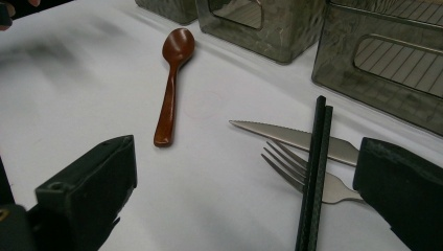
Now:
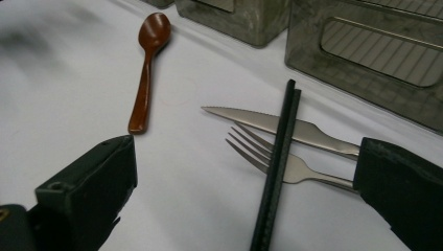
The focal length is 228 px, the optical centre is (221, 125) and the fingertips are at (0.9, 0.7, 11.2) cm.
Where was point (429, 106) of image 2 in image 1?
out of view
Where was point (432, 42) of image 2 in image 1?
out of view
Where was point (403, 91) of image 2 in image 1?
[440, 109]
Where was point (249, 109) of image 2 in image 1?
[278, 124]
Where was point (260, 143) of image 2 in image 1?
[295, 160]
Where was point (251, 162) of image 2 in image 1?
[286, 179]
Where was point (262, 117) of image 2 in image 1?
[293, 133]
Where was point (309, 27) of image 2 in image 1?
[341, 44]
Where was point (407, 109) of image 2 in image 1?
out of view
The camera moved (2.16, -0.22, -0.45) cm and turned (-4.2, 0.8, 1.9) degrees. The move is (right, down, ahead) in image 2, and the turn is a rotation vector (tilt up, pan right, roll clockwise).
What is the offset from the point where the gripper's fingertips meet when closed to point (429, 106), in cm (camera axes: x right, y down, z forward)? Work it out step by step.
Match in image 1: out of view, so can't triangulate
Depth ≈ 15.9 cm
Right of the camera ≈ 14.7 cm
Down from the camera ≈ -1.4 cm
From the fingertips = (right, down, depth) - fingertips = (14.7, -1.4, 15.9) - (0.9, 0.7, 11.2) = (13.8, -2.1, 4.7) cm
Would closing now pinch that exact spot? no
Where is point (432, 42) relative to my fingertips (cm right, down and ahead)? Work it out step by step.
Match in image 1: out of view, so can't triangulate
Depth ≈ 13.5 cm
Right of the camera = (x - centre x) · depth / focal length = (432 - 221) · 13.5 / 228 = 12.5 cm
Down from the camera = (y - centre y) · depth / focal length = (42 - 125) · 13.5 / 228 = -4.9 cm
From the fingertips = (right, down, depth) - fingertips = (12.5, -4.9, 13.5) - (0.9, 0.7, 11.2) = (11.6, -5.6, 2.3) cm
Would closing now pinch that exact spot? no
